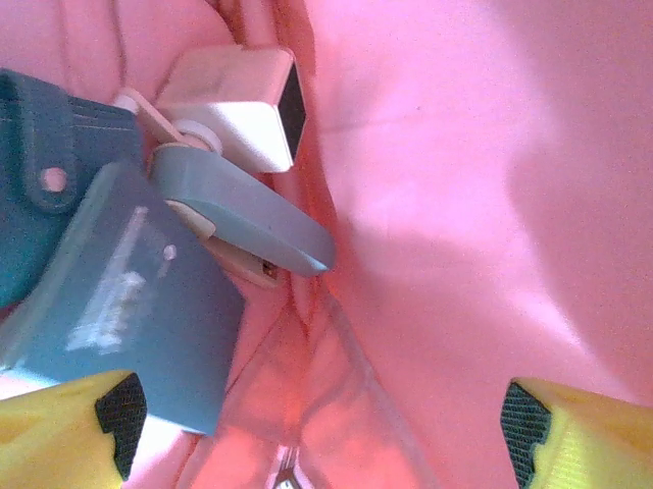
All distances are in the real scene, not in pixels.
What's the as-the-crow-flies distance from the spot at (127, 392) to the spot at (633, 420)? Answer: 0.099 m.
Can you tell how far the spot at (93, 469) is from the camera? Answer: 0.075 m.
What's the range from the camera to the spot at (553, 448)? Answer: 0.075 m.
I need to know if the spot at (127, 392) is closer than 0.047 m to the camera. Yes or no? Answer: No.
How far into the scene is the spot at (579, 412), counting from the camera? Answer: 0.071 m.
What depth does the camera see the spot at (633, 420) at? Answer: 0.070 m.
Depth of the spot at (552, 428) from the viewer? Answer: 0.075 m.
